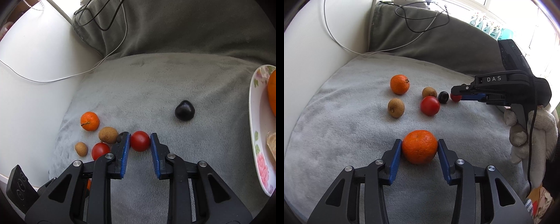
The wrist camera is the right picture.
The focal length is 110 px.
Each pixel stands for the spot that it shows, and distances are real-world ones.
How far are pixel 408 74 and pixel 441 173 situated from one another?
22.1cm

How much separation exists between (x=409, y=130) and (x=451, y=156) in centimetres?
7.3

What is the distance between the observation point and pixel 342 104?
0.141m

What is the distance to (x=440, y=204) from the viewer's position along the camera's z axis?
0.274 feet

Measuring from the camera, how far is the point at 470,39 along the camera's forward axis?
10.80 inches

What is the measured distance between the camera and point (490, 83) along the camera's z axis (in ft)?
0.355

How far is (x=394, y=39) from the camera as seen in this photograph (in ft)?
0.973

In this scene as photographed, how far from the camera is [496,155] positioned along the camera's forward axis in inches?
5.55

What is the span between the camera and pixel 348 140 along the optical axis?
0.109m

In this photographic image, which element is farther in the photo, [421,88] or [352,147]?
[421,88]

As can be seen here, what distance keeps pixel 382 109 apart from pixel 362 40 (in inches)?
12.02

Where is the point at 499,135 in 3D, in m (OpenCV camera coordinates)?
(0.171, 0.045, 0.177)

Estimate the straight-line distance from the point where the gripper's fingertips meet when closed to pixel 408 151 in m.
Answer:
0.032

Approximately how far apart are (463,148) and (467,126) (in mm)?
51

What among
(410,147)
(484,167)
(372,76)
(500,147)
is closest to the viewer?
(410,147)

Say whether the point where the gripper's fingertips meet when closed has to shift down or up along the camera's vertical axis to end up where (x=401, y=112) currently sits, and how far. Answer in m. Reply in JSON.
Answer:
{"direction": "up", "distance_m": 0.037}

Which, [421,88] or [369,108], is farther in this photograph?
[421,88]

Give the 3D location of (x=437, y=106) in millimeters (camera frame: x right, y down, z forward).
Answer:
(27, -12, 165)

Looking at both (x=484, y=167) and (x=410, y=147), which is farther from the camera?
(x=484, y=167)

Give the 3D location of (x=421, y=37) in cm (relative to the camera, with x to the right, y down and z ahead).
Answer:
(0.4, -26.4, 29.4)

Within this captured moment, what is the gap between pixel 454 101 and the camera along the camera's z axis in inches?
8.28

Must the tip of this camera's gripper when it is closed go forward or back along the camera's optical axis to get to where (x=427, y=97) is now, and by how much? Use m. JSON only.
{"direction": "forward", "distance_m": 0.039}

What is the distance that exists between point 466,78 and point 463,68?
77 mm

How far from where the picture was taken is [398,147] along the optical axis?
100 mm

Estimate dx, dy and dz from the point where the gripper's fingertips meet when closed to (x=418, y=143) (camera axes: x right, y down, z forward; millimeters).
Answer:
(-1, -6, -30)

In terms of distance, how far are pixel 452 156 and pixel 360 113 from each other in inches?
5.28

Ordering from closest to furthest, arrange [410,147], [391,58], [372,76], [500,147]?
1. [410,147]
2. [500,147]
3. [372,76]
4. [391,58]
